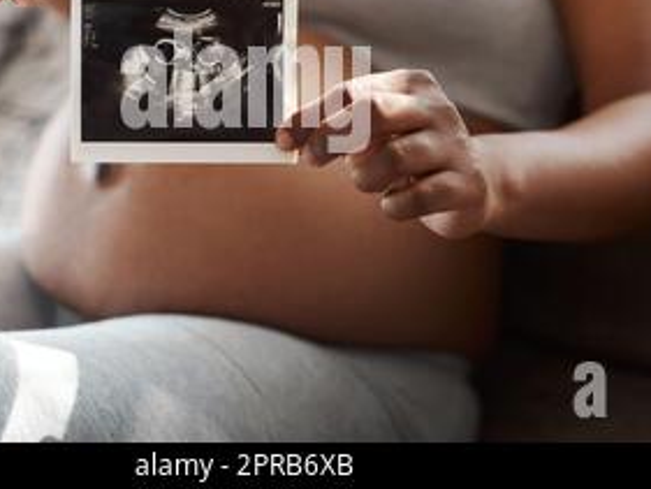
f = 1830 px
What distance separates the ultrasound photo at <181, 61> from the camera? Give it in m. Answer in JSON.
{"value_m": 0.971}
